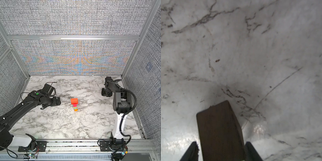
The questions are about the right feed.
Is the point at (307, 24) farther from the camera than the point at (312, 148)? no
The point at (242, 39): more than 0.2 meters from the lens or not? no
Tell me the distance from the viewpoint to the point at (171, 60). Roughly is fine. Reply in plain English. About 0.08 meters.
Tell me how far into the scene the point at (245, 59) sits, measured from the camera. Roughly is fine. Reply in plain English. 0.09 meters or so.
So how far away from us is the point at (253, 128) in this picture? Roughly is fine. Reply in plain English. The point at (253, 128) sits about 0.10 meters away.
